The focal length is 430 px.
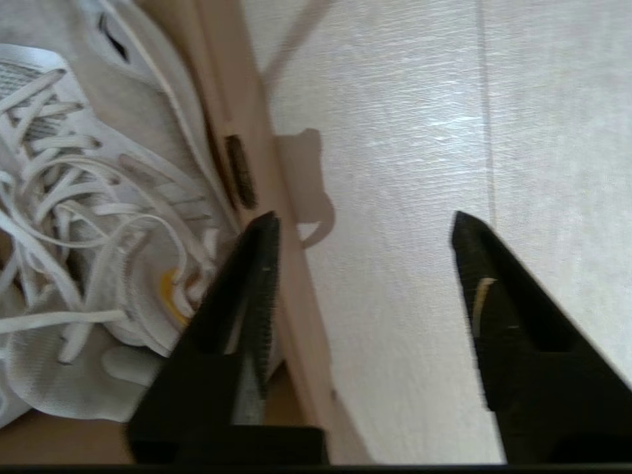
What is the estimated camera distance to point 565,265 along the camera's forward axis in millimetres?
292

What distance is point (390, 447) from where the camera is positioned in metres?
0.347

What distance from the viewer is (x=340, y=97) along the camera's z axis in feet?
0.866

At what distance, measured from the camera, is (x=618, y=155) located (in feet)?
0.878

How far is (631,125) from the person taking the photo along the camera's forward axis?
0.262 m

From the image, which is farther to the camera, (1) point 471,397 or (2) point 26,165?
(1) point 471,397

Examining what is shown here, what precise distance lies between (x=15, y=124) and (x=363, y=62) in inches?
7.31

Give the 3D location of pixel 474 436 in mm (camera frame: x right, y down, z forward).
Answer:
(130, 163, 340)

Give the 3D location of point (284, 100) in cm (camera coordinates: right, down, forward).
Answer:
(-2.0, -8.6, 26.7)

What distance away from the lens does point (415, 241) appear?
0.292 metres

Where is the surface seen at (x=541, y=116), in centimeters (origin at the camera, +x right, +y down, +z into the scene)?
(14.4, -7.7, 26.4)

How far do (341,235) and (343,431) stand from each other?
0.169m

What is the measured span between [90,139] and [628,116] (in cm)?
31.2

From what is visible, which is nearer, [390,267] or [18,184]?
[18,184]

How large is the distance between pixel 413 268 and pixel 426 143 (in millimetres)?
87

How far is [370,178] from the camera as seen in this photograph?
0.279 metres

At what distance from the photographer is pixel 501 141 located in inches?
10.65

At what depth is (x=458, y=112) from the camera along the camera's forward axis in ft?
0.872

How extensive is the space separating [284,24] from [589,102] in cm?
19.6

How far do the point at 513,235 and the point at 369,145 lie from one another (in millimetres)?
119
